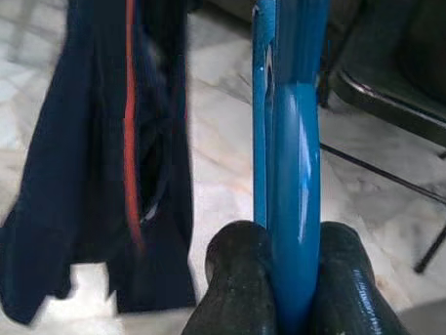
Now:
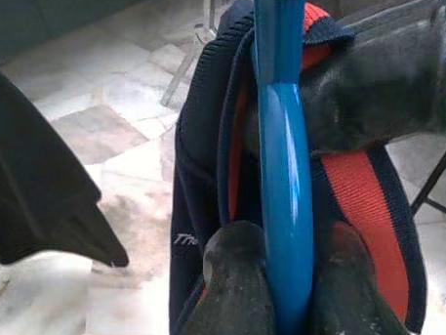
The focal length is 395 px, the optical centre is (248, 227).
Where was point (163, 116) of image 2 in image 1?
[13, 75]
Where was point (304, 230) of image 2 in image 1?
moved
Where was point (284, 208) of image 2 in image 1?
moved
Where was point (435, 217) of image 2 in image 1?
hidden
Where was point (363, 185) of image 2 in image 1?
moved
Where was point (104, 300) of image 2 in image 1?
out of view
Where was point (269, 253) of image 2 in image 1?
on the gripper
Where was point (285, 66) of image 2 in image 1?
on the gripper
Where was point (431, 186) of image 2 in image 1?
hidden
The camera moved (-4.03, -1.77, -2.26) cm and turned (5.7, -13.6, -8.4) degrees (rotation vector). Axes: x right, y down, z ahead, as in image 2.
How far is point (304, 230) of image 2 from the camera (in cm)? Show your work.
Same point in image 1: it moved, so can't triangulate
Depth by eye ≈ 7.0 cm
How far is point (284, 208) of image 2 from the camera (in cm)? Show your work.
Same point in image 1: it moved, so can't triangulate
Depth by eye ≈ 7.0 cm
